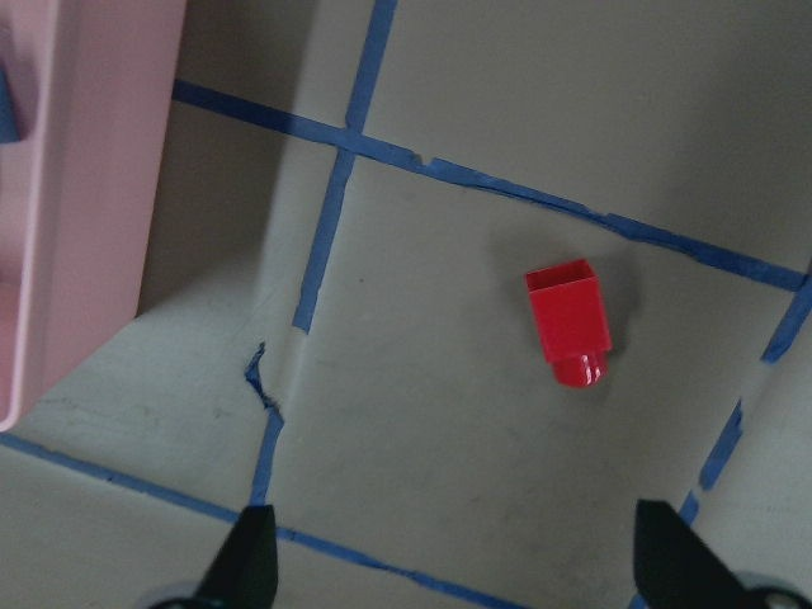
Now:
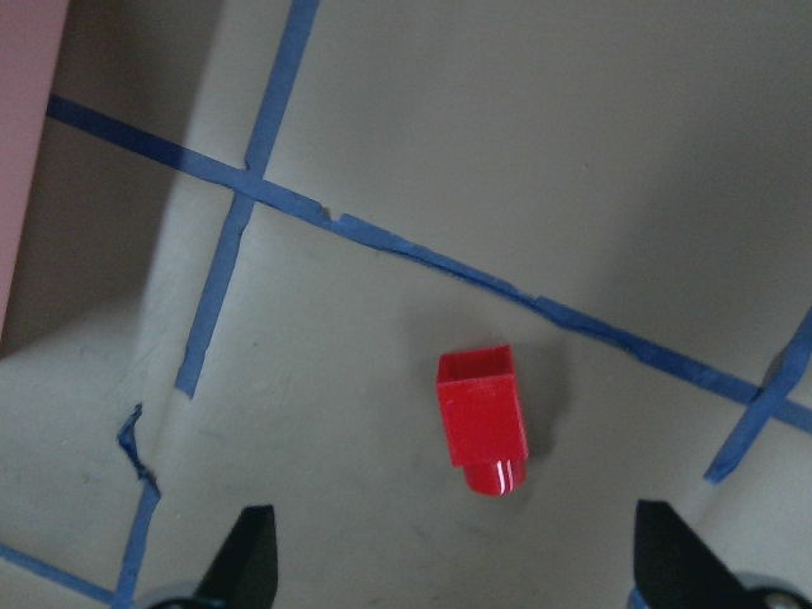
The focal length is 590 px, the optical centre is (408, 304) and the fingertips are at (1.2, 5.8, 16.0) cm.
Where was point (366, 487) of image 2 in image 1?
[463, 398]
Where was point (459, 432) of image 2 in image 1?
[551, 330]
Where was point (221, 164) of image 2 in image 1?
[325, 125]
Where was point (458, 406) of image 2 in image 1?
[549, 309]
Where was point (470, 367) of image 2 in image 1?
[554, 278]
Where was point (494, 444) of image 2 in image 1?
[582, 339]
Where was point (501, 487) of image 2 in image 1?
[588, 379]
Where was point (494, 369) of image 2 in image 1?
[577, 276]
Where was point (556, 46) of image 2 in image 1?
out of view
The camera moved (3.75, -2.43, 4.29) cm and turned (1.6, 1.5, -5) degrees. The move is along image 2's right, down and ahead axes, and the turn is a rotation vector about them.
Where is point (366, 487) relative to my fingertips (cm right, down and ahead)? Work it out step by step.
In image 1: (463, 398)
Lens distortion: small
With the camera's turn undone = (463, 398) rotated by (-1.6, -1.5, 5) degrees = (439, 419)
Shift in x = 439 - 366 = 73 px
Pixels from centre = 439 - 408 = 31 px
Depth = (focal length * move right - pixels from centre * move ahead) / shift = (590 * 3.75 - 31 * 4.29) / 73 = (2212.5 - 132.99) / 73 = 2079.51 / 73 = 28.5 cm
Right of the camera = (x - centre x) * depth / focal length = (366 - 408) * 28.5 / 590 = -2.0 cm
Down from the camera = (y - centre y) * depth / focal length = (487 - 304) * 28.5 / 590 = 8.8 cm
From the fingertips = (right, down, depth) - fingertips = (-2.0, 8.8, 28.5) - (1.2, 5.8, 16.0) = (-3.2, 3.0, 12.5) cm
Between the fingers? no
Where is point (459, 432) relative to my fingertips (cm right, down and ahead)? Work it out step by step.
In image 1: (551, 330)
Lens distortion: small
With the camera's turn undone = (551, 330) rotated by (-1.6, -1.5, 5) degrees = (532, 358)
Shift in y = 358 - 432 = -74 px
Pixels from centre = 358 - 304 = 54 px
Depth = (focal length * move down - pixels from centre * move ahead) / shift = (590 * (-2.43) - 54 * 4.29) / (-74) = (-1433.7 - 231.66) / (-74) = -1665.36 / (-74) = 22.5 cm
Right of the camera = (x - centre x) * depth / focal length = (459 - 408) * 22.5 / 590 = 1.9 cm
Down from the camera = (y - centre y) * depth / focal length = (432 - 304) * 22.5 / 590 = 4.9 cm
From the fingertips = (right, down, depth) - fingertips = (1.9, 4.9, 22.5) - (1.2, 5.8, 16.0) = (0.7, -0.9, 6.5) cm
Between the fingers? no
